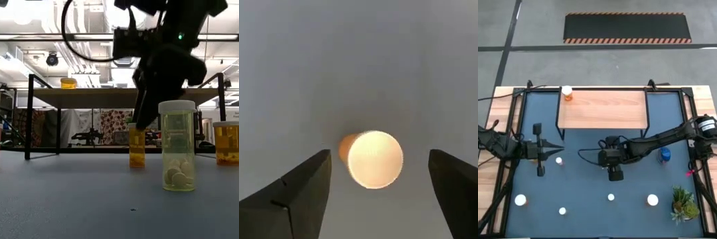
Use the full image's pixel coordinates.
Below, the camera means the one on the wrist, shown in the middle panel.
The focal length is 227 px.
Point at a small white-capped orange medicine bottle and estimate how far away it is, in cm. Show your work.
Location: (371, 159)
Opposite edges: (358, 133), (390, 184)
Size in pixels = √((390 − 358)² + (184 − 133)²) = 60 px
True size ≈ 2.7 cm
Distance = focal length × true size / size in pixels = 227 × 2.7 / 60 = 10.2 cm
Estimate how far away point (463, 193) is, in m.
0.079
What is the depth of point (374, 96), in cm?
16.4
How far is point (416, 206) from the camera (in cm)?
16.8
